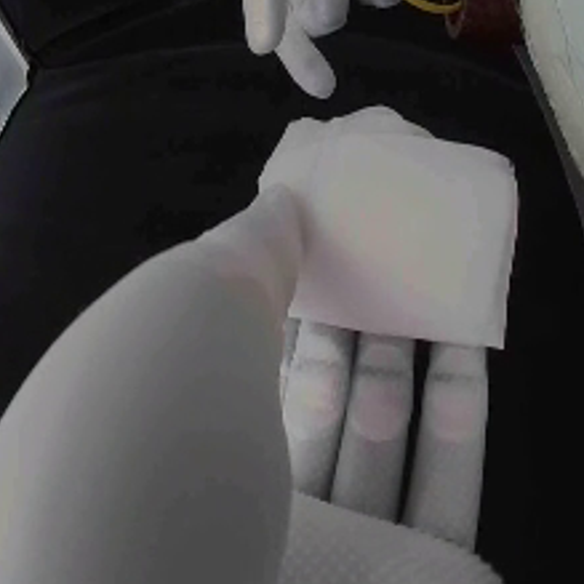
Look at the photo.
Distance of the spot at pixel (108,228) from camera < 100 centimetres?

yes

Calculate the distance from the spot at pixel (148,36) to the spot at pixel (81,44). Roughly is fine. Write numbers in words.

thirty-four centimetres

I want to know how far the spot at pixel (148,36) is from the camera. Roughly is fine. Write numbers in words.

one hundred one centimetres

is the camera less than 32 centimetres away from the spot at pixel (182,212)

no

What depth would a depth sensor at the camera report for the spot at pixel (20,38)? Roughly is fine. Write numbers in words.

one hundred six centimetres

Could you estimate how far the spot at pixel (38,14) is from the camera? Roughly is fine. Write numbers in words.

ninety-nine centimetres

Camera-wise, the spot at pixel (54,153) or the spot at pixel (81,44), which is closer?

the spot at pixel (54,153)

